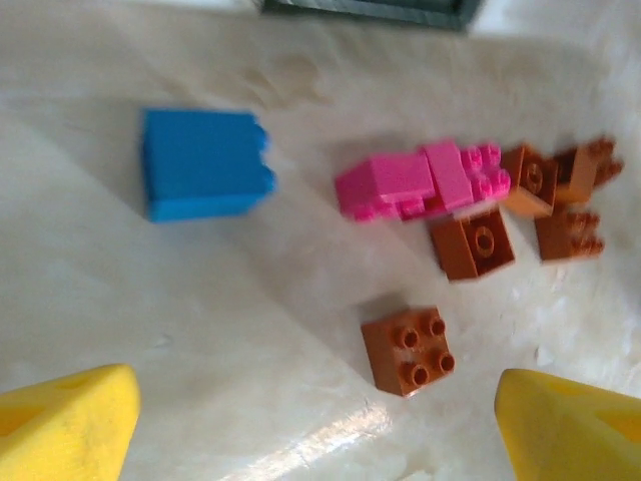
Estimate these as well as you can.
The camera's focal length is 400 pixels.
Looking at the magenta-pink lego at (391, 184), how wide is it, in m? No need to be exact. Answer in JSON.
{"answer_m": 0.03}

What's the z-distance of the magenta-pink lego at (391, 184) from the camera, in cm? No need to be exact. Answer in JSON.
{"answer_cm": 16}

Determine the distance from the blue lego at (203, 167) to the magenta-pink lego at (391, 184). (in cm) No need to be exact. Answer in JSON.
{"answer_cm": 8}

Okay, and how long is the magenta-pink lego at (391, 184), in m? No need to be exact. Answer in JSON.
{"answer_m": 0.04}

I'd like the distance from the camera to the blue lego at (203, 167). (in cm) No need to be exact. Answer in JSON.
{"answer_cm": 13}

